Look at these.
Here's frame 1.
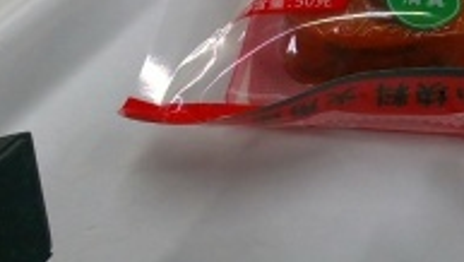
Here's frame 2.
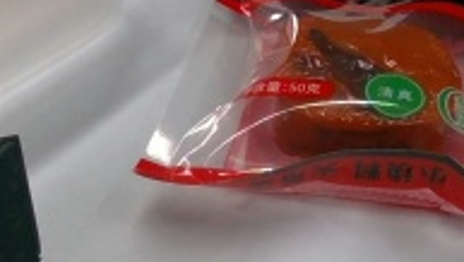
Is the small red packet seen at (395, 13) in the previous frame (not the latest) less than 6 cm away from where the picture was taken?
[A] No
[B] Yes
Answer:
A
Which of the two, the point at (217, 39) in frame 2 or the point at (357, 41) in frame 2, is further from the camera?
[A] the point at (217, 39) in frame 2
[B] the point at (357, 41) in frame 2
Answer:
A
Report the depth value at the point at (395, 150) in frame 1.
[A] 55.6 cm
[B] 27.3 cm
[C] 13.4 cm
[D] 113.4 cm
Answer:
C
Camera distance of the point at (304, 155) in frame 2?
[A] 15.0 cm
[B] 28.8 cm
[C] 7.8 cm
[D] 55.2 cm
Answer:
A
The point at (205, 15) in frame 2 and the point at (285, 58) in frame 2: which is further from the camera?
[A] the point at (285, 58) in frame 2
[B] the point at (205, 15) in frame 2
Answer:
B
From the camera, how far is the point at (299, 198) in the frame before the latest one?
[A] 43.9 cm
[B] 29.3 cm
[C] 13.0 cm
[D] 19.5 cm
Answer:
C
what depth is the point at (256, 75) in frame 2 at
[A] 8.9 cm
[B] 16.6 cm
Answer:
B
